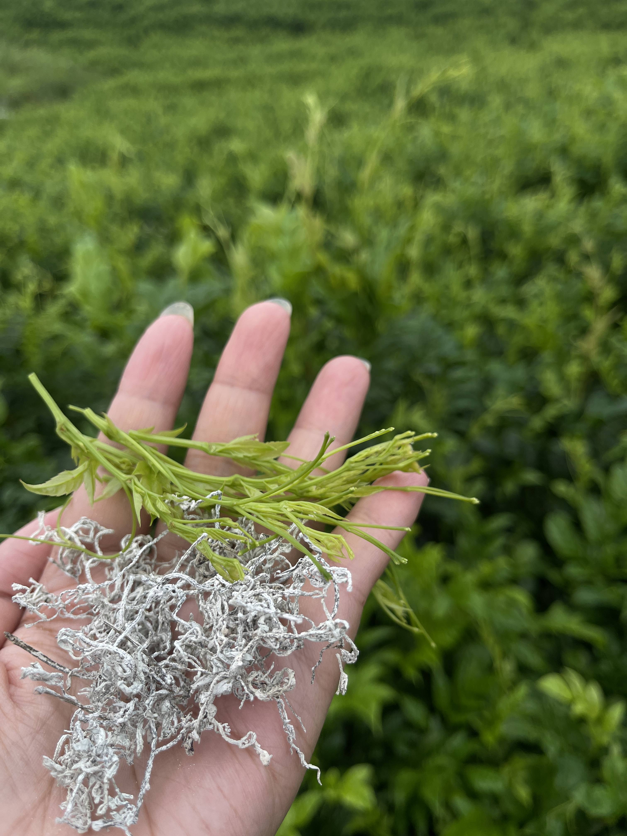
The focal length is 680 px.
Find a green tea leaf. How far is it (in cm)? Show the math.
Location: (61, 482)
Endpoints: (31, 492), (89, 469)
Apparent size = sqrt((89 - 31)^2 + (492 - 469)^2) = 62 px
True size: about 1.6 cm
Depth = focal length * true size / apparent size = 680 * 1.6 / 62 = 17.5 cm
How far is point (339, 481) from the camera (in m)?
0.18
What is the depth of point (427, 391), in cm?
25.6
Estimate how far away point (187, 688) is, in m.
0.16
